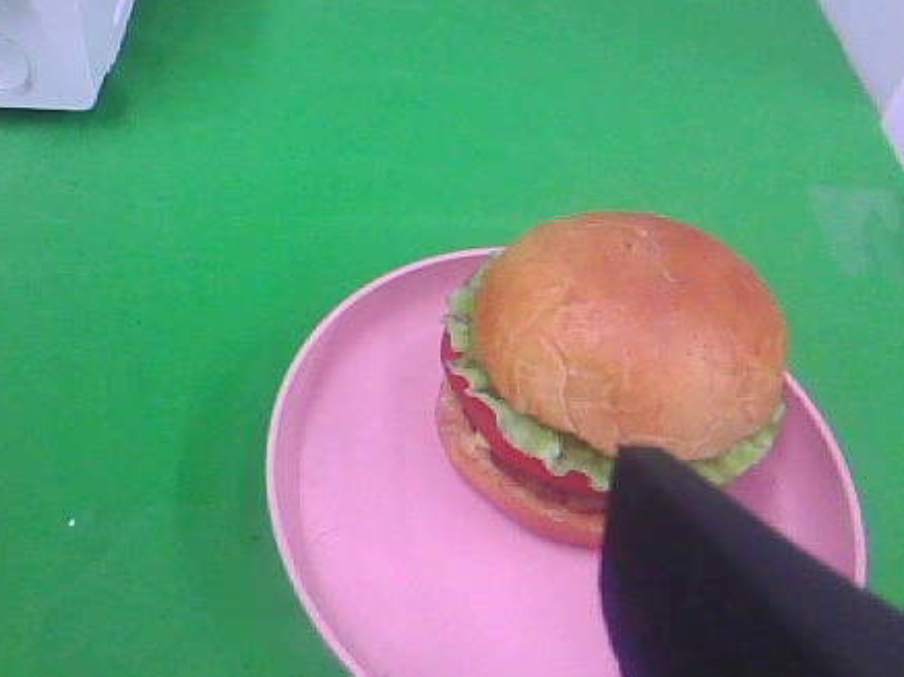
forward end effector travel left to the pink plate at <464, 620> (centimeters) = 20
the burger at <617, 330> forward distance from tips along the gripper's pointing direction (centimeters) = 21
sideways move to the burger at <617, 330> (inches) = right by 4
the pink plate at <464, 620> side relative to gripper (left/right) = right
